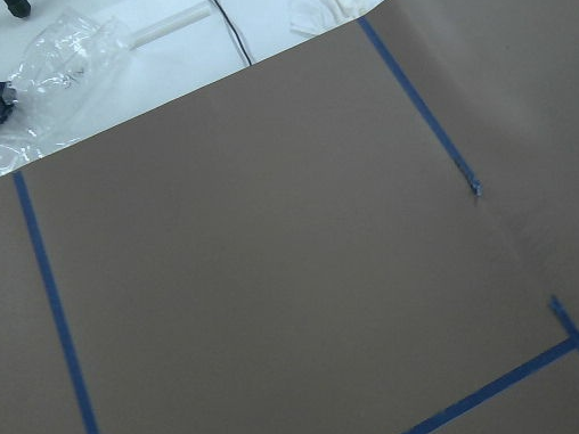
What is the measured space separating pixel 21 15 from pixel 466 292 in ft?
2.307

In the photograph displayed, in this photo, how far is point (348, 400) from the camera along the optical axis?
1.476 feet

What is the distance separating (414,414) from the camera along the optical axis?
0.442 metres

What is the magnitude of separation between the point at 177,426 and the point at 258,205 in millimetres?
209

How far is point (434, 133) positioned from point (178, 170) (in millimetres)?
263

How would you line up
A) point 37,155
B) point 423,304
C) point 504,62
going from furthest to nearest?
point 37,155 → point 504,62 → point 423,304

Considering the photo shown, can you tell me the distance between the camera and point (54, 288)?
50.9cm

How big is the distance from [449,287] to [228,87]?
12.20 inches

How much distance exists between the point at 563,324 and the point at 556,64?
0.919ft

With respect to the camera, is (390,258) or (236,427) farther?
(390,258)

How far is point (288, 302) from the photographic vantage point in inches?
19.07

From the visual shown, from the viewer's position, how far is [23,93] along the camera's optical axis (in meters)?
0.692

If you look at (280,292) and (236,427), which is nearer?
(236,427)

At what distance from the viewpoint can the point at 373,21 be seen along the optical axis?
0.590 meters

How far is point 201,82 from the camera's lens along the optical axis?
0.693 m

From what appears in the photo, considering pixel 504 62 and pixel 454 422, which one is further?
pixel 504 62

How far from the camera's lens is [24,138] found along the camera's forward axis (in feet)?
2.195

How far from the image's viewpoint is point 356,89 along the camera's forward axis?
56.0 centimetres

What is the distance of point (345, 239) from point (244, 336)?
0.129 metres

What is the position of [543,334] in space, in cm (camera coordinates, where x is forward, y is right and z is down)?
(45.5, 22.3, 10.3)

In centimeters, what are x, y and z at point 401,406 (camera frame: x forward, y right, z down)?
(44.5, 9.5, 16.0)

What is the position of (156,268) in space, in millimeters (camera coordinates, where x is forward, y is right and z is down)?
(507, -124, 48)

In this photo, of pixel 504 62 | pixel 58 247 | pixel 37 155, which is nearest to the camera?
pixel 58 247
